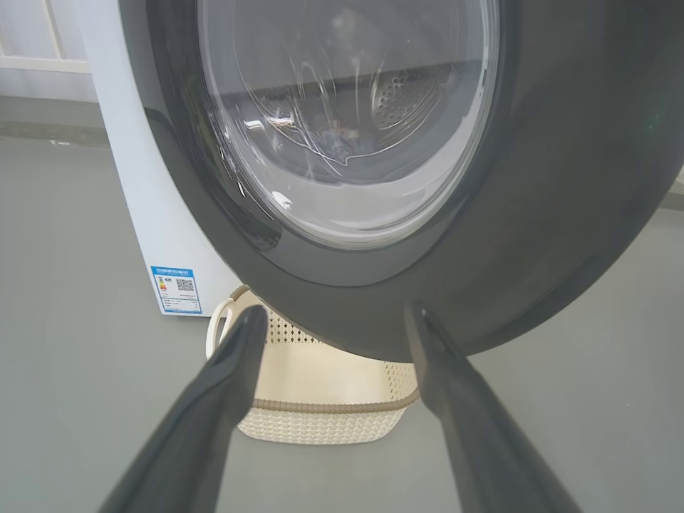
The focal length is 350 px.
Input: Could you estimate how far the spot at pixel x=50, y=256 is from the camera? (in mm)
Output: Roughly 738 millimeters.
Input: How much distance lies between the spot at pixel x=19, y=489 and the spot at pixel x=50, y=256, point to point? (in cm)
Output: Roughly 49.1 centimeters.
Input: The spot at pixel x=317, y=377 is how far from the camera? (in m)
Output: That's 0.586 meters.
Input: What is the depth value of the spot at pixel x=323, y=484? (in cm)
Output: Approximately 45.6 centimeters.
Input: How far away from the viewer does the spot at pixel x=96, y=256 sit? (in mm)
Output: Maybe 758 millimeters.
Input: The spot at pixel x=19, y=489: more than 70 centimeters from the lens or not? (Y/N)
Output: N.
